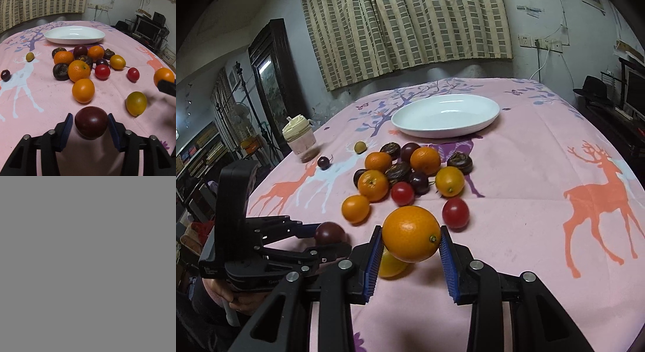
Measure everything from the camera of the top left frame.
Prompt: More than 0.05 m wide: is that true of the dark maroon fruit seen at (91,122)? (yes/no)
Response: no

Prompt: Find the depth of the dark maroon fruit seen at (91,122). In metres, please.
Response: about 0.091 m

